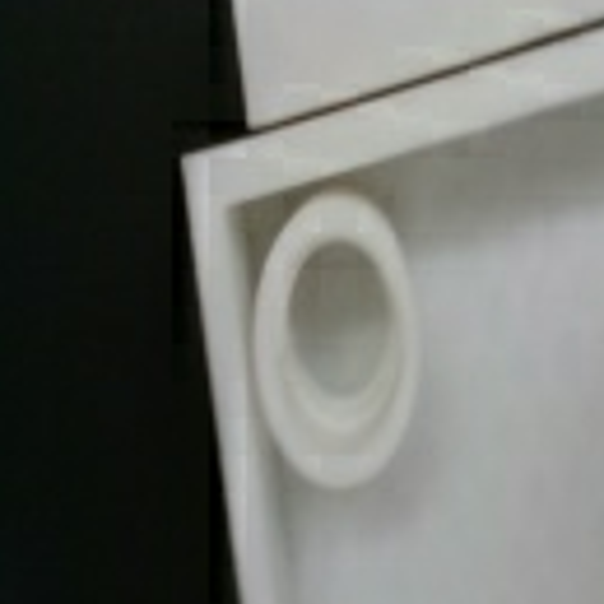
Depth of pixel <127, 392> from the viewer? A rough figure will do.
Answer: Around 7in.
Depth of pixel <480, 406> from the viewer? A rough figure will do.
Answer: Around 7in.
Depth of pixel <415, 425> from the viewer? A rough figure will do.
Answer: Around 7in.
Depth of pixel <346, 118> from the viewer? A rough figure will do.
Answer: Around 6in.
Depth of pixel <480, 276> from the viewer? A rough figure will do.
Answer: Around 7in.
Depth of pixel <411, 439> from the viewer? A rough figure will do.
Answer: Around 7in.
